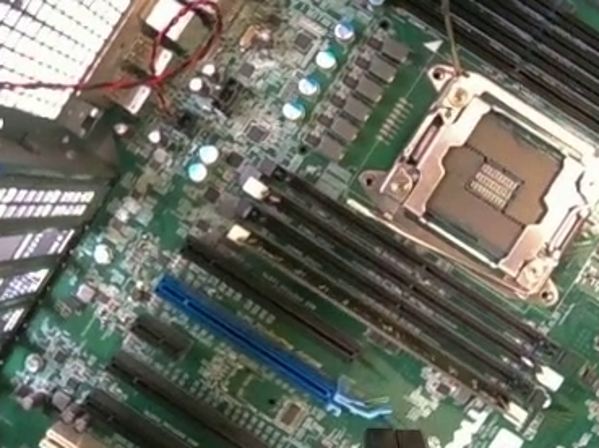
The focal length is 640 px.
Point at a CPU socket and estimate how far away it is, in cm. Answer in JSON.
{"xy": [494, 185], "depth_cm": 28.2}
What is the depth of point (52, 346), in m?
0.288
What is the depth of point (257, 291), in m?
0.275
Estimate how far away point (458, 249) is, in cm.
27.8
